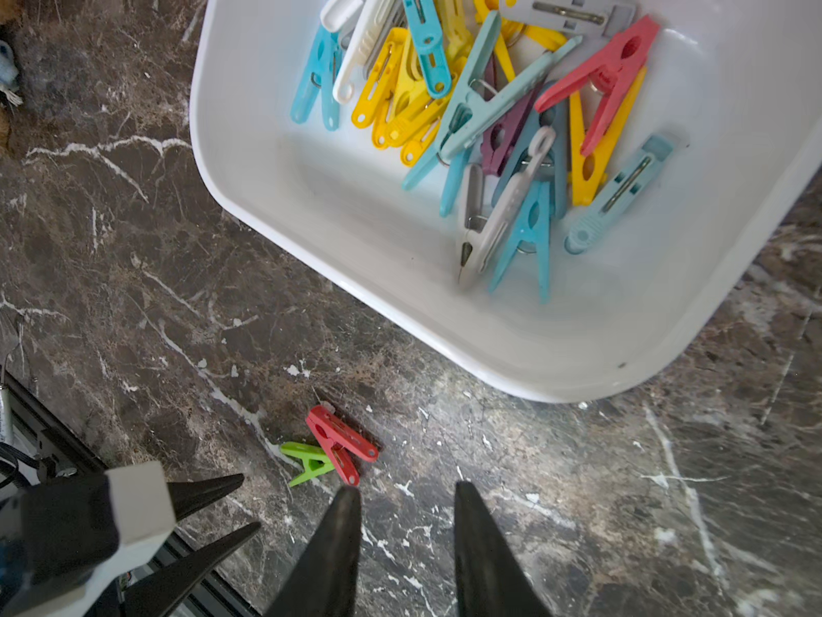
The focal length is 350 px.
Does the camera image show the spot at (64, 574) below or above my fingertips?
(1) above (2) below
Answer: (2)
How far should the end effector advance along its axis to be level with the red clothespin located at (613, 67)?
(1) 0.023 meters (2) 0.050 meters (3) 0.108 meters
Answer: (3)
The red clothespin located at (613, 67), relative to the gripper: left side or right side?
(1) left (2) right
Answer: (2)
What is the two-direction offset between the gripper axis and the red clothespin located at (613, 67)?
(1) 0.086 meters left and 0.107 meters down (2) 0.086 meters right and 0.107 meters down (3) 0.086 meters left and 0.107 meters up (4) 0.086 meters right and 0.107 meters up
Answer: (4)
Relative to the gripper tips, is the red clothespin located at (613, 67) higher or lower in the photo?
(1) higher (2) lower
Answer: (1)
